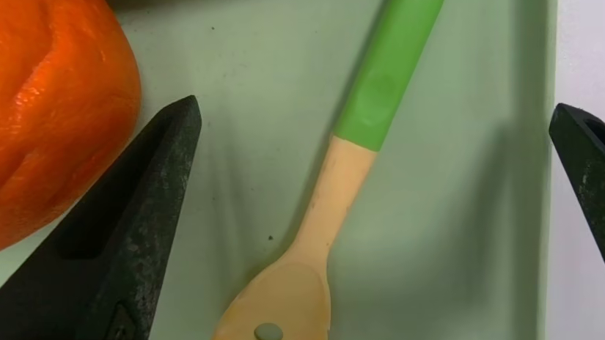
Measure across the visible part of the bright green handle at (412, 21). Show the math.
Actual span ≈ 1.3 cm
Edge pixels: (385, 9), (430, 29)
Span in pixels = sqrt((430 - 385)^2 + (29 - 9)^2) = 49 px
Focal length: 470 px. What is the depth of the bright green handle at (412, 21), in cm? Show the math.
Depth = focal length * actual span / span in pixels = 470 * 1.3 / 49 = 12.5 cm
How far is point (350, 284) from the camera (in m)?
0.159
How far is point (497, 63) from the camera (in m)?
0.143
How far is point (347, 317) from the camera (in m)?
0.162
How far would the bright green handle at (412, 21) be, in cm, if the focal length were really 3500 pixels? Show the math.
Depth = focal length * actual span / span in pixels = 3500 * 1.3 / 49 = 92.9 cm
